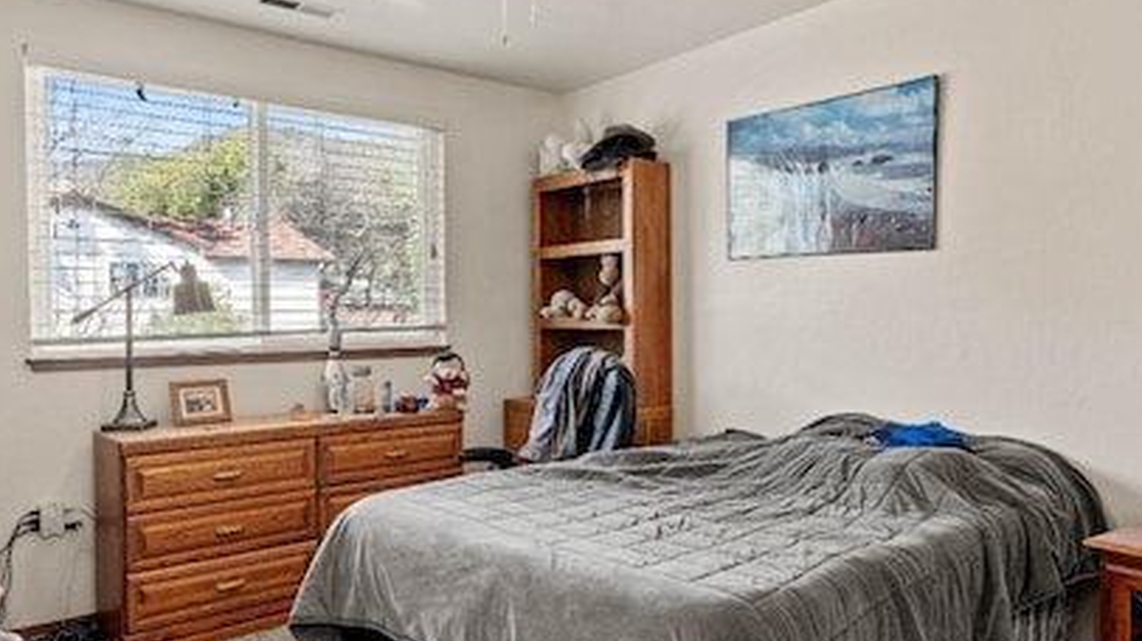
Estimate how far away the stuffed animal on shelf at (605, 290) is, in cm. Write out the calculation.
Edge pixels: (604, 254), (604, 324)
True size ≈ 37.0 cm
Size in the image = 324 - 254 = 70 px
Focal length ≈ 840 px
Depth = focal length * true size / size in the image = 840 * 37.0 / 70 = 444.0 cm
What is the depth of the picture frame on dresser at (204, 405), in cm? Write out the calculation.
Edge pixels: (170, 402), (230, 402)
True size ≈ 26.2 cm
Size in the image = 230 - 170 = 60 px
Depth = focal length * true size / size in the image = 840 * 26.2 / 60 = 366.8 cm
